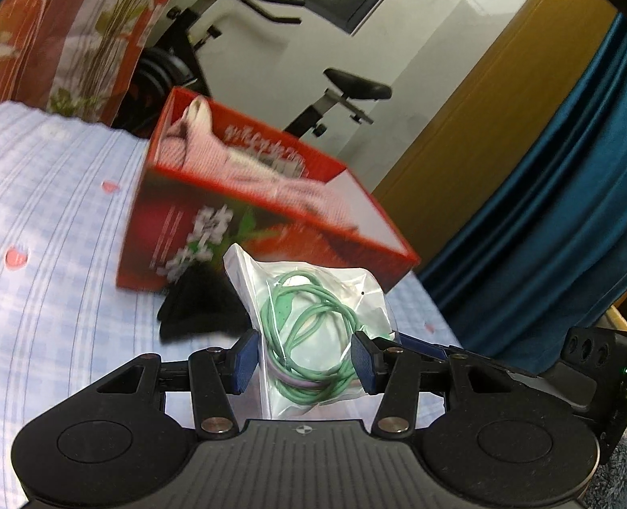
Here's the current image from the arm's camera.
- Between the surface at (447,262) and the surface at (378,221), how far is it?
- Best guess: 63.7 centimeters.
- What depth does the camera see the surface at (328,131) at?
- That's 127.8 centimeters.
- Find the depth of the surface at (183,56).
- The surface at (183,56) sits about 78.7 centimeters away.
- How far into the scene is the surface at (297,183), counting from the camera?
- Estimated at 32.1 centimeters.
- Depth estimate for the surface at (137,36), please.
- Looks like 58.0 centimeters.
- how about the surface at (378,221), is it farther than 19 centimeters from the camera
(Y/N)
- Y.
